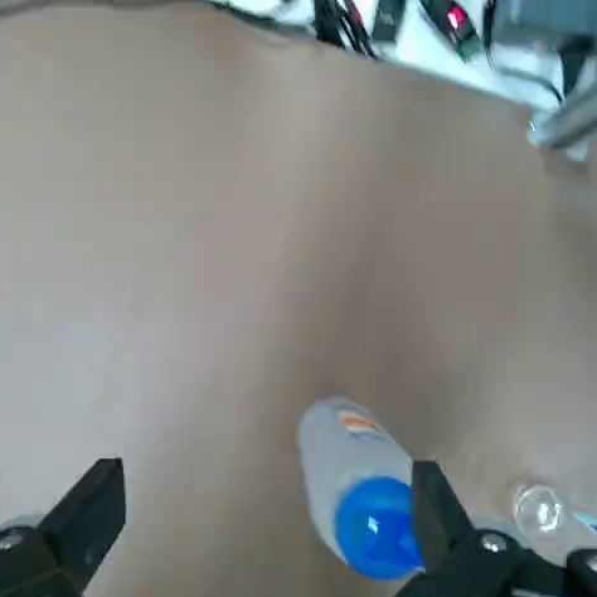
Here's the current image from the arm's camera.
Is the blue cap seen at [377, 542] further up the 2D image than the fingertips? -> No.
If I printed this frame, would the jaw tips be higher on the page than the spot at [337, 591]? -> Yes.
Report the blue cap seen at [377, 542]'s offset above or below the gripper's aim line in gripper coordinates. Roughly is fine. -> Move 12 centimeters down.
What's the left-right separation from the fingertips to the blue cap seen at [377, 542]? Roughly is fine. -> It's 6 centimeters right.
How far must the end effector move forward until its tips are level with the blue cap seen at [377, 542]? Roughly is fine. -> 15 centimeters ahead.
